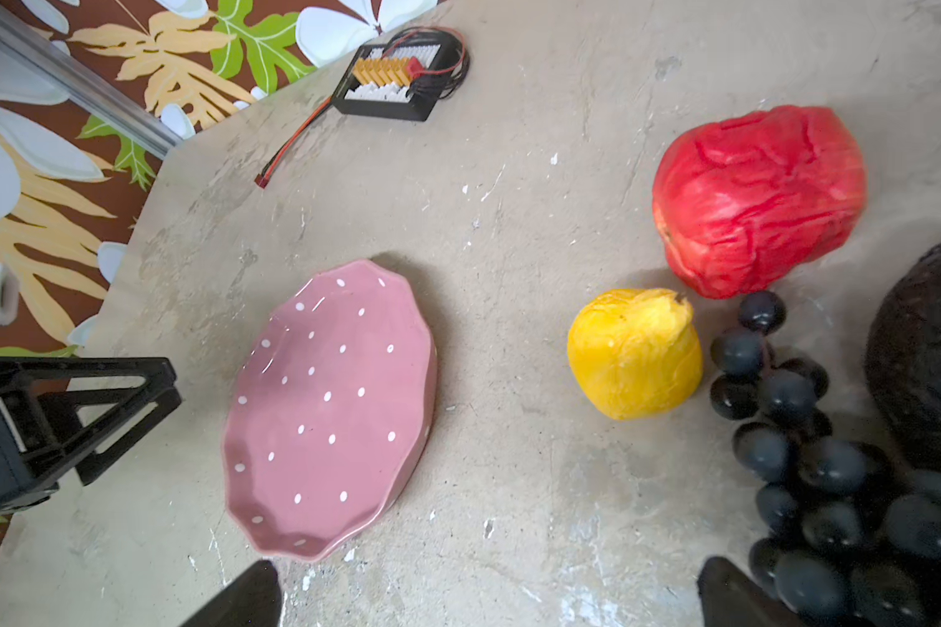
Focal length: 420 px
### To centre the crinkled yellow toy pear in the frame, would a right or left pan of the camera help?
right

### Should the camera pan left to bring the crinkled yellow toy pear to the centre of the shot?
no

